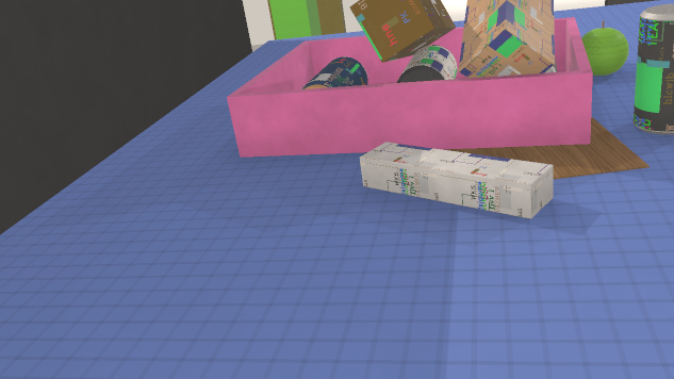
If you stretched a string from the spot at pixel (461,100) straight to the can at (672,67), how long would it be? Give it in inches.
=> 8.2 in
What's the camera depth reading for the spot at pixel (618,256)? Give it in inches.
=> 18.3 in
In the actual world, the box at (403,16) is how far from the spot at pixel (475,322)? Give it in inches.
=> 16.5 in
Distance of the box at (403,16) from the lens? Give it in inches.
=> 28.6 in
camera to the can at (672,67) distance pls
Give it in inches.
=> 24.8 in
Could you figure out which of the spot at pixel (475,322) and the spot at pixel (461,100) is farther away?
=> The spot at pixel (461,100)
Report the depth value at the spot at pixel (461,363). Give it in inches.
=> 15.0 in
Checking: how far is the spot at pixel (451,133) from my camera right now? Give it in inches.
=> 27.5 in
